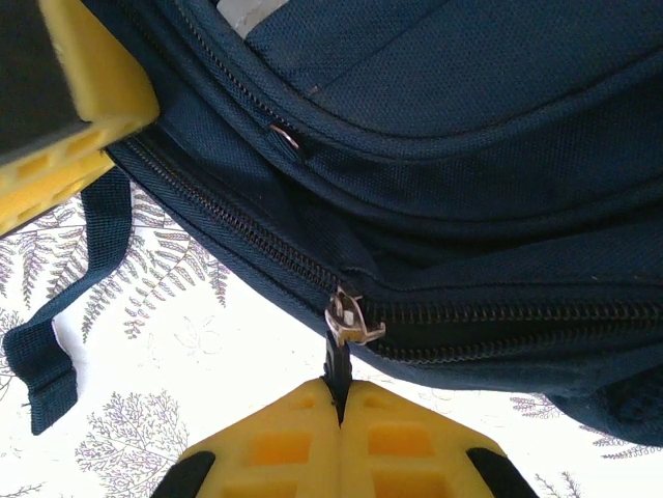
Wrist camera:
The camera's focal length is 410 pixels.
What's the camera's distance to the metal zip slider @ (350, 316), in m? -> Approximately 0.09 m.
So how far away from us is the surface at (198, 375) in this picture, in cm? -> Approximately 17 cm.
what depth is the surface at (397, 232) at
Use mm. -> Approximately 123 mm.
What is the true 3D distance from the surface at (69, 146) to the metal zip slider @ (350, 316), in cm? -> Approximately 7 cm.
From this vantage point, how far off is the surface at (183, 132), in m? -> Approximately 0.12 m.
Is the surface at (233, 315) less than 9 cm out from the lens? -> No.
